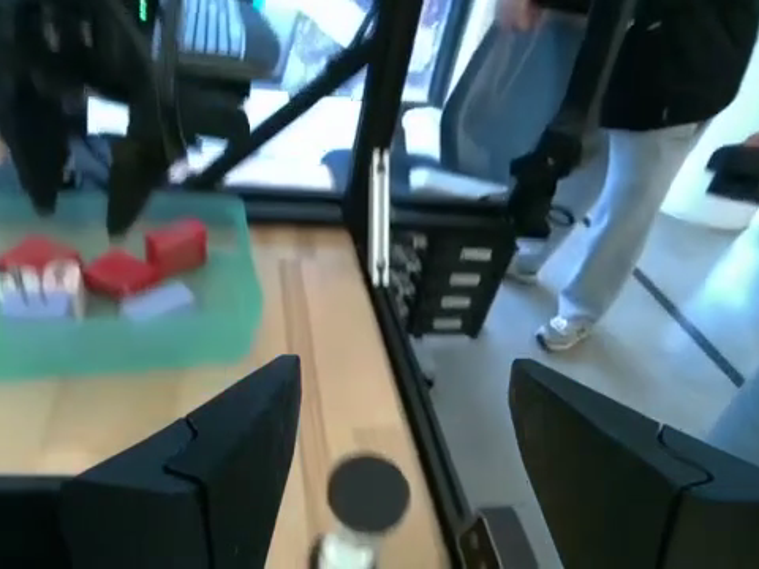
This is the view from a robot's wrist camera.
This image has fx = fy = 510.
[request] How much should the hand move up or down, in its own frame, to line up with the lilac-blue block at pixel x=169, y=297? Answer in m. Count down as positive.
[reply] +0.104
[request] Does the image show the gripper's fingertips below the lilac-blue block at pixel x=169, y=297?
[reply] yes
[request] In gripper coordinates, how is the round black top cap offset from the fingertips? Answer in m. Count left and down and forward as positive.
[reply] +0.002, +0.144, +0.129
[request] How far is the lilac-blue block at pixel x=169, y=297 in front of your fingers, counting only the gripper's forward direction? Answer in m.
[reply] 0.321
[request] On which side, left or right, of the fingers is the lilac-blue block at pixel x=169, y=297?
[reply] left
